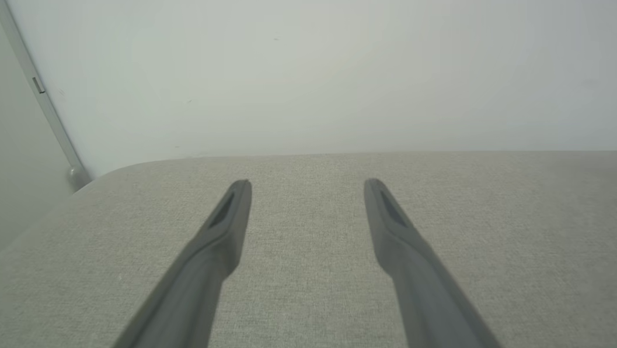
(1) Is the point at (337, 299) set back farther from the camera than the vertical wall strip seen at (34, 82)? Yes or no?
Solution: No.
